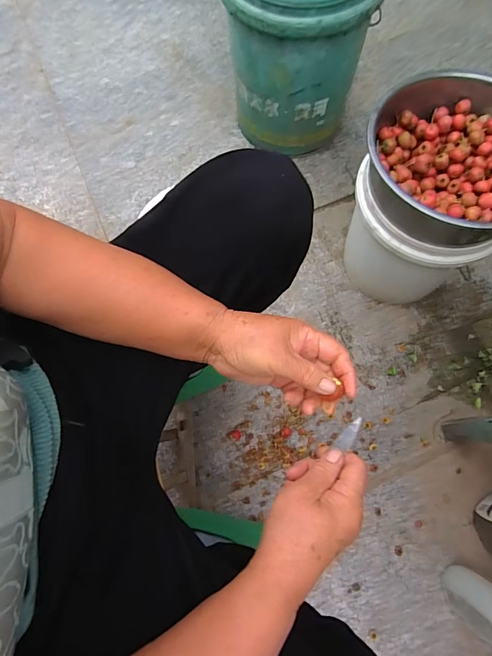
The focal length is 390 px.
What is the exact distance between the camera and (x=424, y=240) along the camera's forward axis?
619 millimetres

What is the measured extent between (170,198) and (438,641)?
2.730ft

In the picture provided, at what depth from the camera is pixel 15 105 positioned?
1099mm

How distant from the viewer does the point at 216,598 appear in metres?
0.276

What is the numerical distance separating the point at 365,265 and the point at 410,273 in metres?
0.096

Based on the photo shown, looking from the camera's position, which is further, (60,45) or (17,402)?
(60,45)

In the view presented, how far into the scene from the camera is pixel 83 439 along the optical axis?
1.220 feet

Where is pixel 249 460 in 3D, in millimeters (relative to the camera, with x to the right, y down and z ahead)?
(10, 266, 757)

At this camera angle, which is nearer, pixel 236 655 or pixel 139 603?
pixel 236 655

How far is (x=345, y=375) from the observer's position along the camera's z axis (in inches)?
14.23

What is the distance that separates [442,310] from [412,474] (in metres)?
0.361

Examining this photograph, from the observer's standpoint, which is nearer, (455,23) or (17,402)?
(17,402)

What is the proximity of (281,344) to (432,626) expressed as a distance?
0.673 m

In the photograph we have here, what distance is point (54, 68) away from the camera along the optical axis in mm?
1118

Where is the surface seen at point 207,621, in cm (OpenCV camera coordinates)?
(-2.6, 20.7, 26.3)

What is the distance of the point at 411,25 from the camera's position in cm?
115.0

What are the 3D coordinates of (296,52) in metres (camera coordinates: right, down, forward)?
(0.096, -0.503, 0.738)

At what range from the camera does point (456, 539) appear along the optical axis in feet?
2.263

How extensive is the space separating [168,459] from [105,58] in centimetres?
109.2

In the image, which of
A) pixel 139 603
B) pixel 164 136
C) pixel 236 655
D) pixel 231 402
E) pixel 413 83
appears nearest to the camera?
pixel 236 655

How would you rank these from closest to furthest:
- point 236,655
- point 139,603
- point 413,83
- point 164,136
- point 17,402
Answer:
point 236,655 → point 17,402 → point 139,603 → point 413,83 → point 164,136

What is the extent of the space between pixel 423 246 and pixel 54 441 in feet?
1.882

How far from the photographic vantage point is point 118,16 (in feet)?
3.963
